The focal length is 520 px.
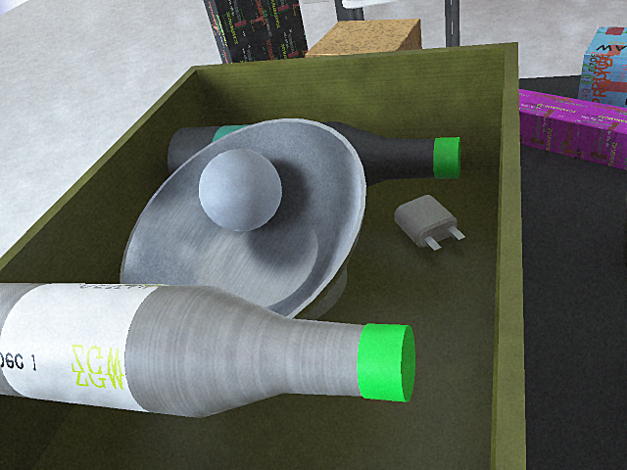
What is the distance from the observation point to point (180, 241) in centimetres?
38.0

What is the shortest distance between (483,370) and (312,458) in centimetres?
12.1

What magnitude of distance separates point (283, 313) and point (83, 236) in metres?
0.16

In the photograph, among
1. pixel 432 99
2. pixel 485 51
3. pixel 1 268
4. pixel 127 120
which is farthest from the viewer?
pixel 127 120

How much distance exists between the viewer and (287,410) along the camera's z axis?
0.34m

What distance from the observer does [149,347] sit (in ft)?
0.72

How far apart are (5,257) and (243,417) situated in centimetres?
18.0

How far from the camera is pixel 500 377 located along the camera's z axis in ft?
0.65

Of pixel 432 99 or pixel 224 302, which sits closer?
pixel 224 302

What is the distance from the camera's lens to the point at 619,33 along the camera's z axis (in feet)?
1.65

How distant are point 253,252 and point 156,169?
0.466ft

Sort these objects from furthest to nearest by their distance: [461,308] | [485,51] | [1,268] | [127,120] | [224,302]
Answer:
[127,120] → [485,51] → [461,308] → [1,268] → [224,302]

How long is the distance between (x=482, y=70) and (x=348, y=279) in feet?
0.67

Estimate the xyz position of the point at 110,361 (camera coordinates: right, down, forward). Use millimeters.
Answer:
(-88, 55, 226)

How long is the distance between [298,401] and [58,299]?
0.536ft

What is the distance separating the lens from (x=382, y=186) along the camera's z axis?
503 mm

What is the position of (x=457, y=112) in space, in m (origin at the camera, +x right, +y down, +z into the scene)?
(0.127, -0.109, 0.462)

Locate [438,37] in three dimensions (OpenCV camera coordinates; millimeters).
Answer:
(640, -1012, 2678)

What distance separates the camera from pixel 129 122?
8.498 ft

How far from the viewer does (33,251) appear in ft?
1.10

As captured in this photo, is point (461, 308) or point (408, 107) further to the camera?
point (408, 107)

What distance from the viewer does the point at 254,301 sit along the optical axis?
344mm

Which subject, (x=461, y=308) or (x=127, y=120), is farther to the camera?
(x=127, y=120)
